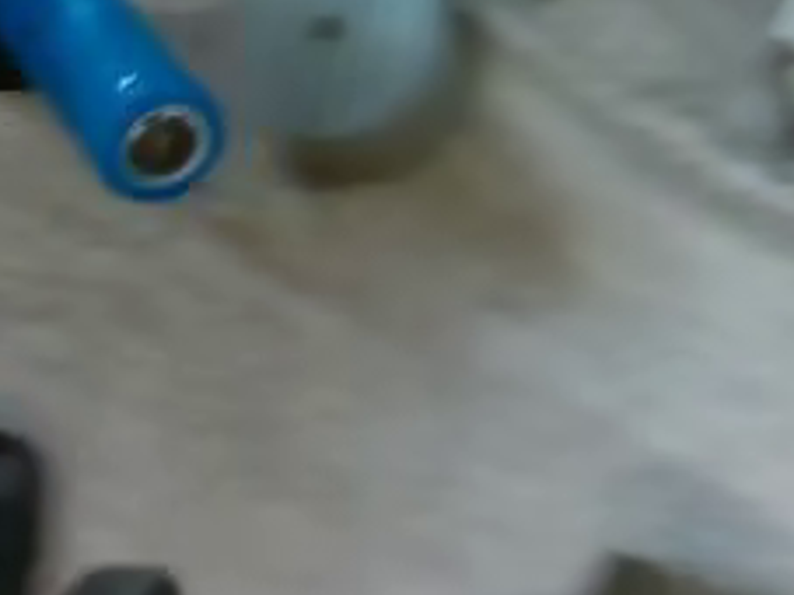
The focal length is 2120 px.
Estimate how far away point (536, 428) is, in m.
0.422
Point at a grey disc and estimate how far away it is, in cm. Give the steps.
Position in the image: (344, 43)
Endpoints: (248, 57), (471, 37)
Size in the image = sqrt((471 - 248)^2 + (57 - 37)^2) = 224 px
Actual size ≈ 4.6 cm
Depth = focal length * actual size / size in the image = 2120 * 4.6 / 224 = 43.5 cm
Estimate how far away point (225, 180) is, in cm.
45.8
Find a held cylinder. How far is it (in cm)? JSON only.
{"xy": [92, 64], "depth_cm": 29.4}
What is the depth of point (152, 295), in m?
0.454
